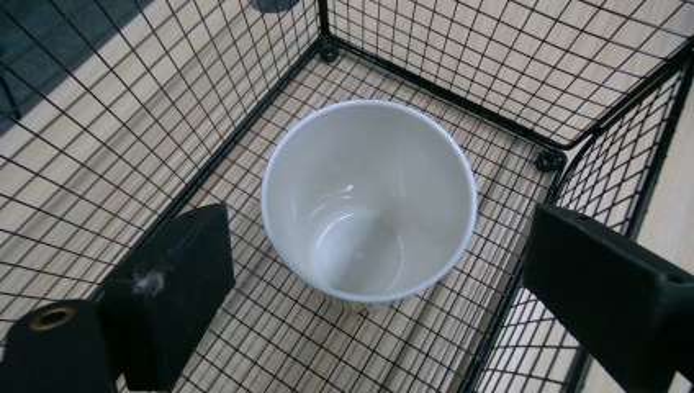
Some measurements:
(1) Which of these two is further from the camera: the point at <279, 266>, the point at <226, 77>?
Solution: point at <226, 77>
(2) Please tell me the depth of the point at <233, 28> as seen from the camera. Give it in centimetres. Digits only.
Solution: 28.8
(3) Need depth of the point at <298, 82> from the camera. Give it in centimetres. Digits only.
Solution: 26.8
(4) How far off is the point at <357, 287> from whoever took this picture in centimetres? Digits only.
Solution: 20.9
(5) Along the viewing direction, how far away is the point at <362, 375> in centimetres? Digits only.
Solution: 19.4
